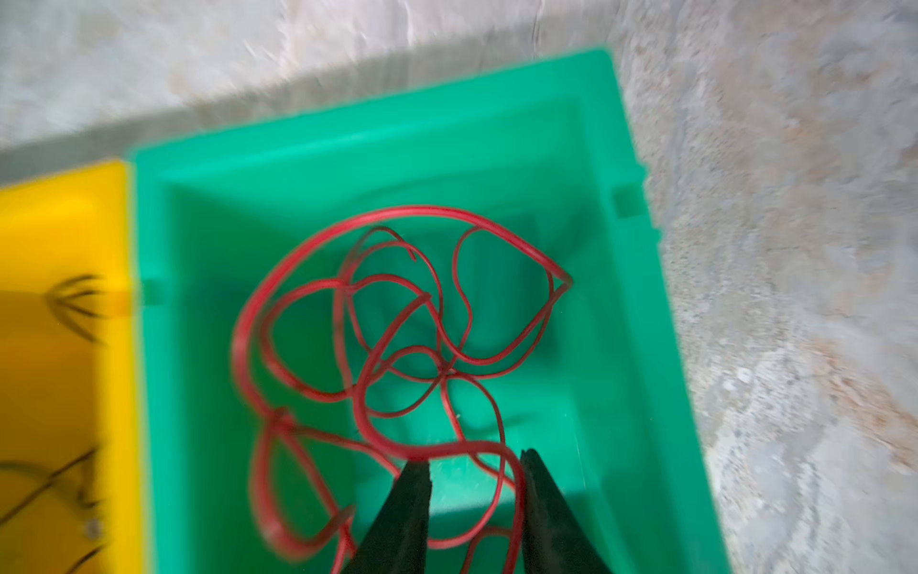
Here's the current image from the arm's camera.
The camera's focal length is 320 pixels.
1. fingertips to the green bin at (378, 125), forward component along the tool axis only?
2.3cm.
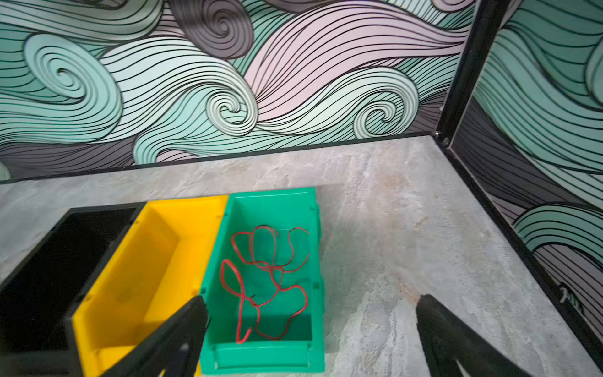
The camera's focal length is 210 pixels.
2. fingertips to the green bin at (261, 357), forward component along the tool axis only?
5.0cm.
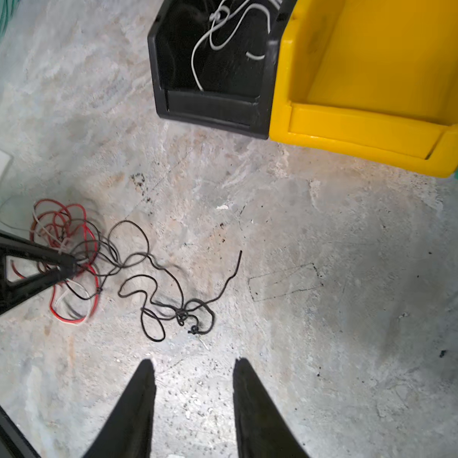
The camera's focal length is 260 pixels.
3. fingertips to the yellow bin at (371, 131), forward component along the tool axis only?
12.0cm.
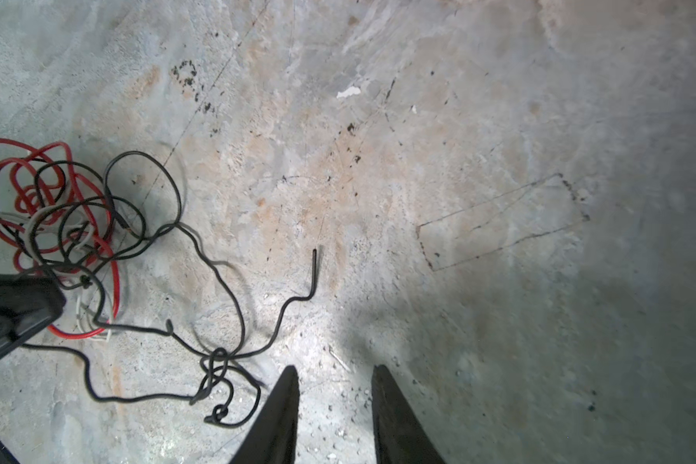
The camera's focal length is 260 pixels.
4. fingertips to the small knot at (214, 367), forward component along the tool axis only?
3.4cm.
